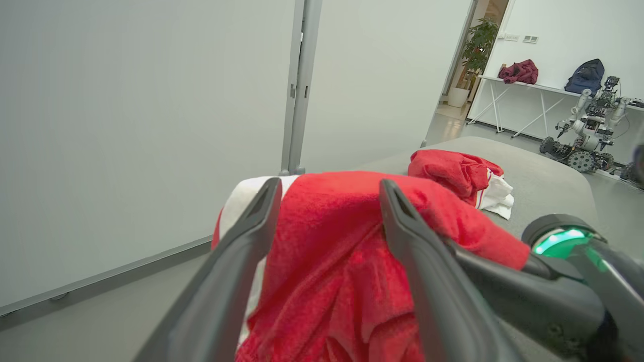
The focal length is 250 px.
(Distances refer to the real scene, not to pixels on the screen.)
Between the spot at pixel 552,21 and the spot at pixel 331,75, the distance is 384.3 cm.
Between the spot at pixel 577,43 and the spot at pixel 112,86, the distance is 430.4 cm.
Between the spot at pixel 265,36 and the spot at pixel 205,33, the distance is 14.1 cm.
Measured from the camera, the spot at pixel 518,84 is 314.4 cm away.
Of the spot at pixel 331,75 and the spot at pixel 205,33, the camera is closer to the spot at pixel 205,33.
